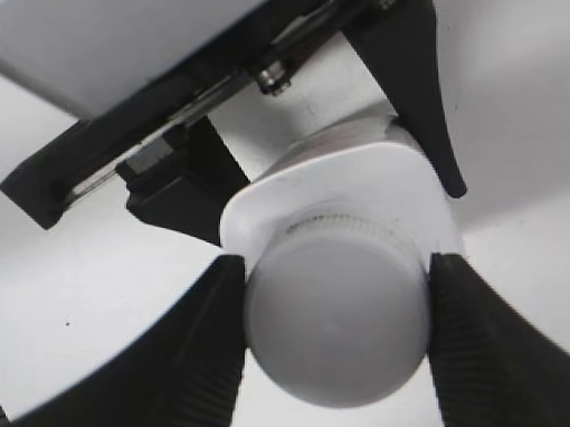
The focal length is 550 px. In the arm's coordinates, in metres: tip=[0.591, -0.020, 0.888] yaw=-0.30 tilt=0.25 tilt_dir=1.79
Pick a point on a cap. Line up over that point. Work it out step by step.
Cap: at (336, 326)
Where the gripper would land: (339, 296)
Gap right in the image ≈ 0.003 m
Gap up in the image ≈ 0.005 m (measured parallel to the ground, though from here the point appears below the landing spot)
Image right, in the arm's axes = (cos(yaw), sin(yaw)) = (cos(-0.30), sin(-0.30)) = (0.955, -0.296)
Image up, in the arm's axes = (-sin(yaw), cos(yaw)) = (0.296, 0.955)
Move = gap right * image right + gap up * image up = 0.003 * (0.955, -0.296) + 0.005 * (0.296, 0.955) = (0.004, 0.004) m
Target = tip + move = (0.591, -0.020) + (0.004, 0.004) = (0.595, -0.016) m
Distance to move = sqrt(0.004^2 + 0.004^2) = 0.006 m
Lined up before moving (within 0.02 m)? 0.006 < 0.02, so yes
